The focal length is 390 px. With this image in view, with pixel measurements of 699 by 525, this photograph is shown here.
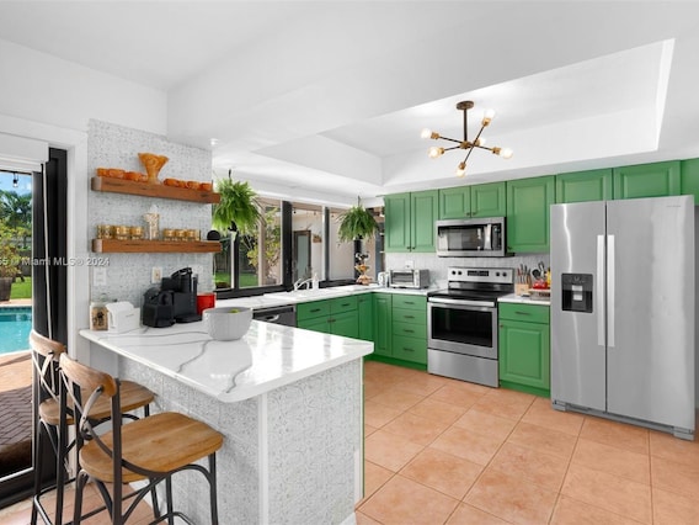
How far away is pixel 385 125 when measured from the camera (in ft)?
11.4

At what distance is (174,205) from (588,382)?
3.51 m

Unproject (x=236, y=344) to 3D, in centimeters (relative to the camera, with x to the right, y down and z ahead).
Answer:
(-55, 40, 191)

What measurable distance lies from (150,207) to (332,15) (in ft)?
5.41

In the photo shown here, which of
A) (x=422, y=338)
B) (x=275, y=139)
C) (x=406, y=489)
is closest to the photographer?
(x=406, y=489)

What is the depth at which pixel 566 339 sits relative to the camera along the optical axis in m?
3.36

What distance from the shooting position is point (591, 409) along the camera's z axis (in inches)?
129

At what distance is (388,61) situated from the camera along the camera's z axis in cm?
168

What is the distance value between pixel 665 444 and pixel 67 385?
367 cm

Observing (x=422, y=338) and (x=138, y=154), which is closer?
(x=138, y=154)

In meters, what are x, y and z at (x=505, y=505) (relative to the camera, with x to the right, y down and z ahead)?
(0.83, 1.30, 2.11)

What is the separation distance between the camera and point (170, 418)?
5.48 feet

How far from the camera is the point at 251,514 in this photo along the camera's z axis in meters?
1.53

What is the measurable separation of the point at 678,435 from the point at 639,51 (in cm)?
266

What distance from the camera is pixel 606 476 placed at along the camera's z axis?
239 cm

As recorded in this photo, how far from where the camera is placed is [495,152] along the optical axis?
9.34 ft

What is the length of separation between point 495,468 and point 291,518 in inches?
57.4

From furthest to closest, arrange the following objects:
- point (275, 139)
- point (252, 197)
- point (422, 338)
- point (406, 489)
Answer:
point (422, 338) > point (252, 197) > point (275, 139) > point (406, 489)

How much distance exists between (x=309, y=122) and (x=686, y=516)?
9.55ft

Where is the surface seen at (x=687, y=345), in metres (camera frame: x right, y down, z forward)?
(2.45, 0.60, 2.88)

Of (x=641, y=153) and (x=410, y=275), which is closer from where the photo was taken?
(x=641, y=153)

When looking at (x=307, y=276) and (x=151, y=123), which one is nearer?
(x=151, y=123)

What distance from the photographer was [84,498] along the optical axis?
2.18m
